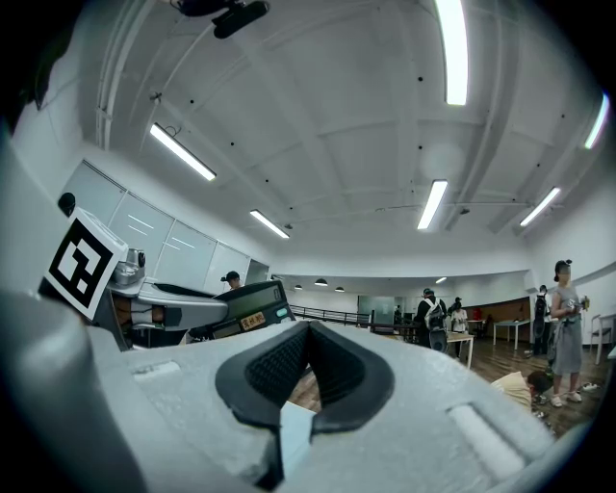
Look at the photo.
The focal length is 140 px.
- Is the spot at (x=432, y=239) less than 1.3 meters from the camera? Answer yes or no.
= No.
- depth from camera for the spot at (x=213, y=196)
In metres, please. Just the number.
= 3.01
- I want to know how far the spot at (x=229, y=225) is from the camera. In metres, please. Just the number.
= 3.46
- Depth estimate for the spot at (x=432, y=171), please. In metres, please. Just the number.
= 1.96
